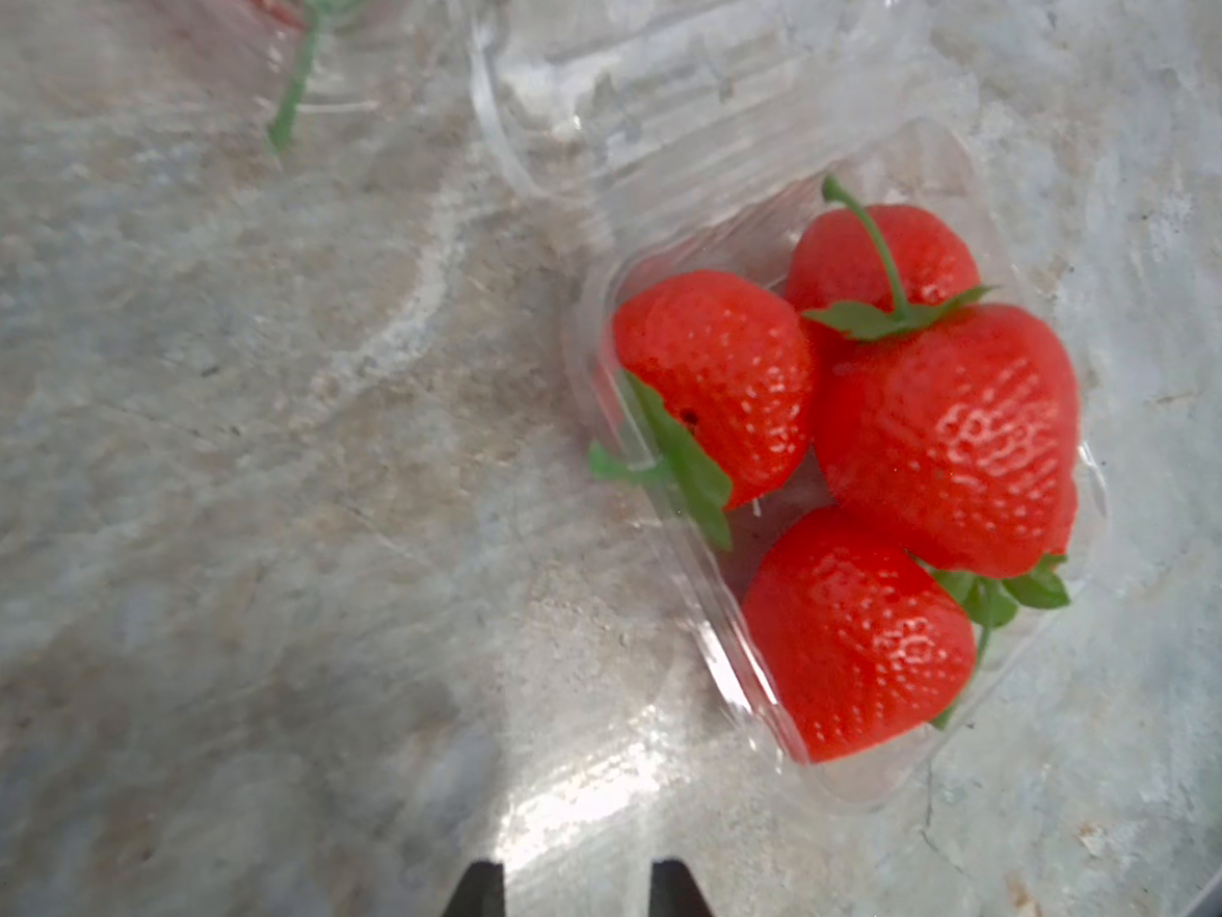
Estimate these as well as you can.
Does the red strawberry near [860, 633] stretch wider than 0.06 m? No
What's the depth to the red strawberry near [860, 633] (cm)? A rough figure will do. It's 12 cm away.
